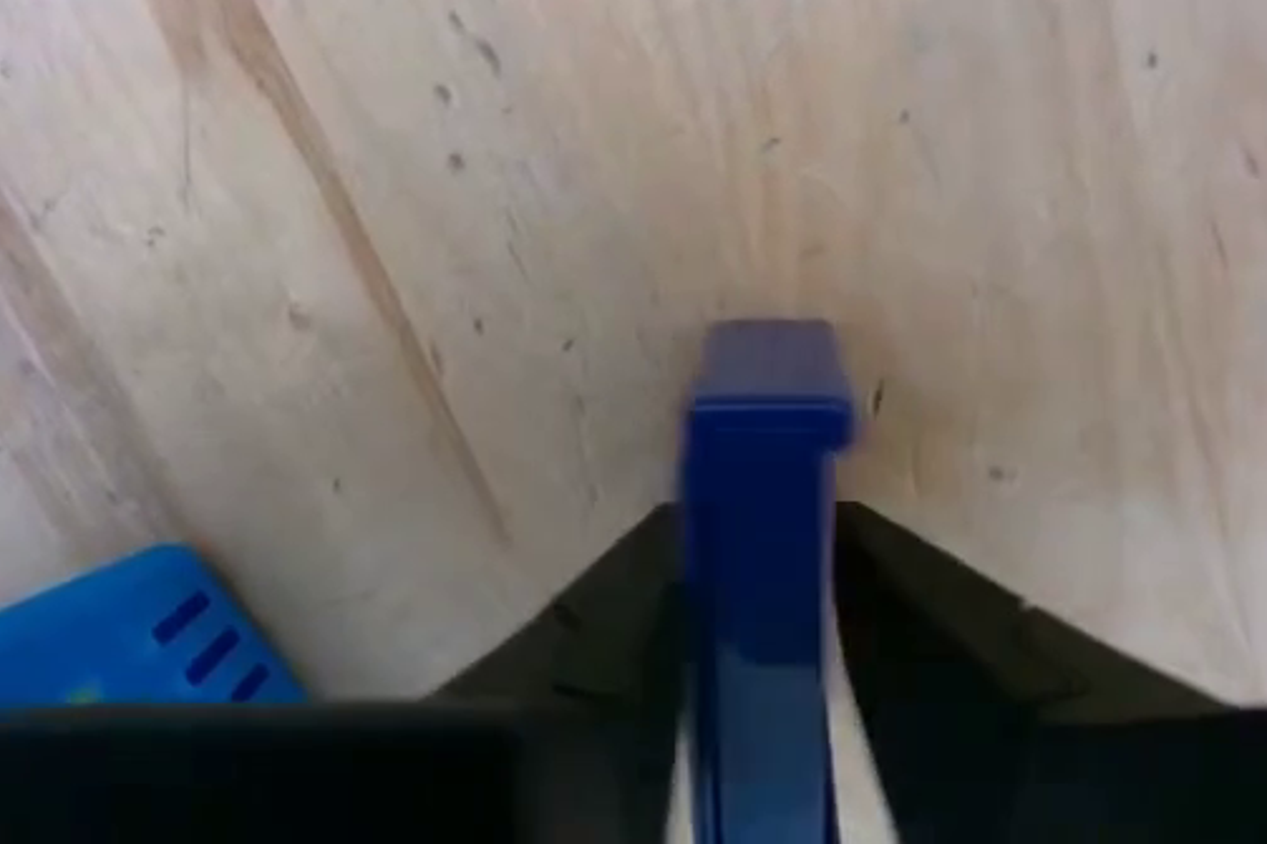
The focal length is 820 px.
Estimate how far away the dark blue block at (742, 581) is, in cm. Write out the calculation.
Actual span: about 1.4 cm
Edge pixels: (686, 581), (829, 581)
Span in pixels = 829 - 686 = 143 px
Depth = focal length * actual span / span in pixels = 820 * 1.4 / 143 = 8.0 cm
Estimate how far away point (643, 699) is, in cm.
6.4
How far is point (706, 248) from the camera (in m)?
0.102
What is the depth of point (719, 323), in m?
0.104
